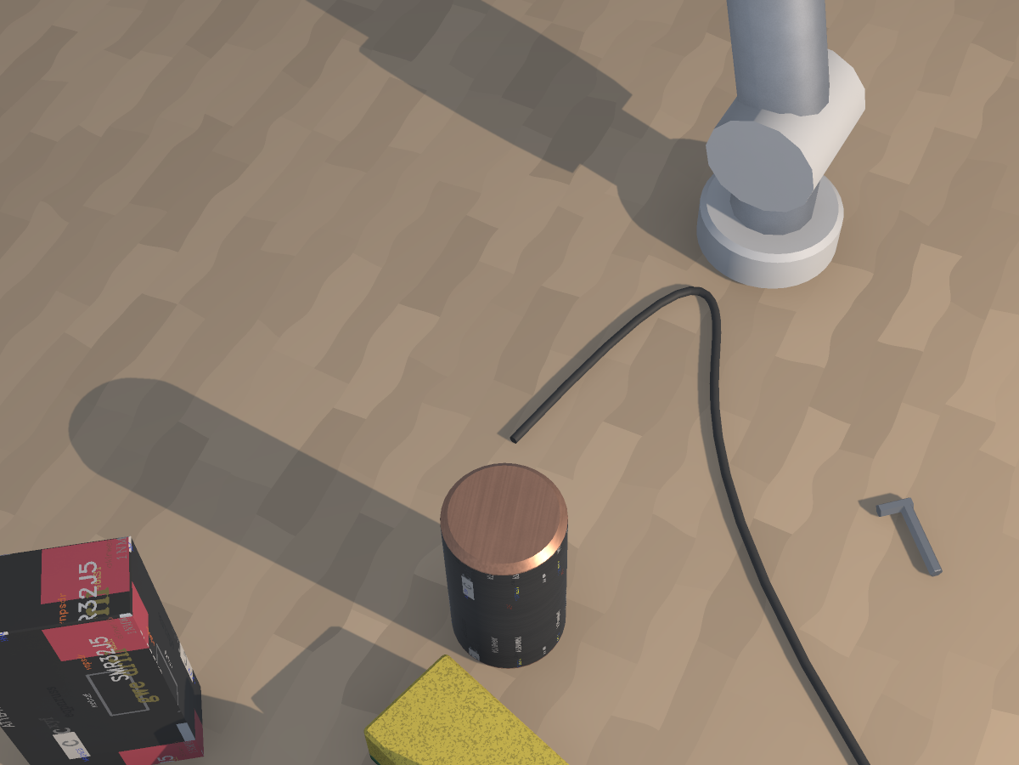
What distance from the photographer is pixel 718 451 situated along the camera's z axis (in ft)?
3.055

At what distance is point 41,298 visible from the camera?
1017 mm

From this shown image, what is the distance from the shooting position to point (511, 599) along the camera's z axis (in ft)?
2.567

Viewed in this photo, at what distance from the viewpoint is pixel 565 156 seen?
1082 millimetres

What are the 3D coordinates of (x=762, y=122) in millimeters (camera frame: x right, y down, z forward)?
(151, -155, 901)

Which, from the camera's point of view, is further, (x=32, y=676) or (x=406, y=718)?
(x=406, y=718)

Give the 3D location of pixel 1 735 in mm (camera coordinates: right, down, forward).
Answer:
(-283, 197, 841)

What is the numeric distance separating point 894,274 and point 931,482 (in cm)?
16.2

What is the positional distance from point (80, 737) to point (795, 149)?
52.2cm

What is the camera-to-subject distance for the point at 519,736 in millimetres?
795

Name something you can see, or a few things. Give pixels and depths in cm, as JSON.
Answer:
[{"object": "can", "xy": [506, 563], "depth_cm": 75.8}]

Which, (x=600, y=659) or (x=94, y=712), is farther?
(x=600, y=659)

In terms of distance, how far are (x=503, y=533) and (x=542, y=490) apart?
0.032m

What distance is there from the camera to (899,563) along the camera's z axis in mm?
890

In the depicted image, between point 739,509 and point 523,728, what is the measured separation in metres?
0.201

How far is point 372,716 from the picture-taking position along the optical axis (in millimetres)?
843

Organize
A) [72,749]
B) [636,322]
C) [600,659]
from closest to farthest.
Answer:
[72,749] → [600,659] → [636,322]

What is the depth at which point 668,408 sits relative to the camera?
3.138 ft
